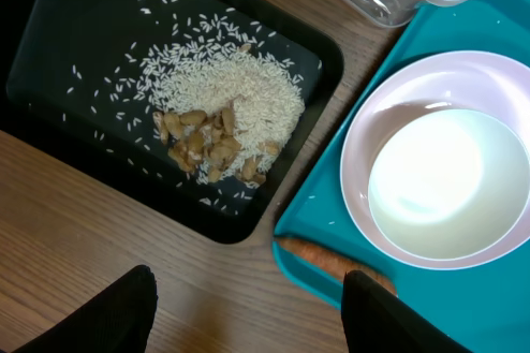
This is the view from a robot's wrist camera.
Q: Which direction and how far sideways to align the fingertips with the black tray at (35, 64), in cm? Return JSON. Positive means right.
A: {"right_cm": -19.4}
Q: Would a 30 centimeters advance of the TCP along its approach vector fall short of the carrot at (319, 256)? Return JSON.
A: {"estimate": false}
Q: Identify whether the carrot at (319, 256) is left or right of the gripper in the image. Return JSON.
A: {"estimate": "right"}
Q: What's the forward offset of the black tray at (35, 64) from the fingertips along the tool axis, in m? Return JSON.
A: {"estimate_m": 0.248}
